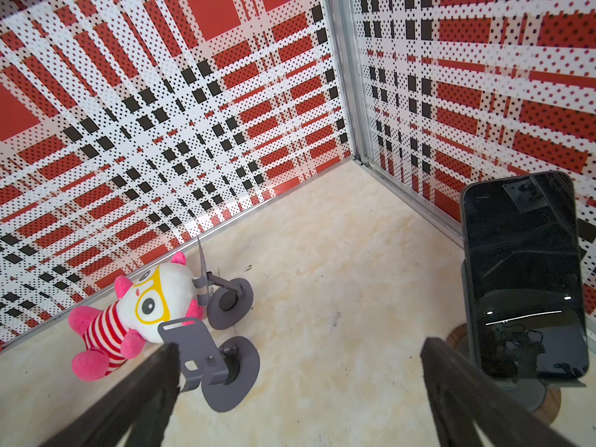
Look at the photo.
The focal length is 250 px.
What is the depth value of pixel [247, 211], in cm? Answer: 61.9cm.
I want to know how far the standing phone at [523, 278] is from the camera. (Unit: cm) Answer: 18.6cm.
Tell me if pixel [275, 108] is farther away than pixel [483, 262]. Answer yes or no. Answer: Yes.
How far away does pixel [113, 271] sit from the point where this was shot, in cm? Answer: 61.0cm.
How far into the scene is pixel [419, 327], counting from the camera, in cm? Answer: 30.2cm.
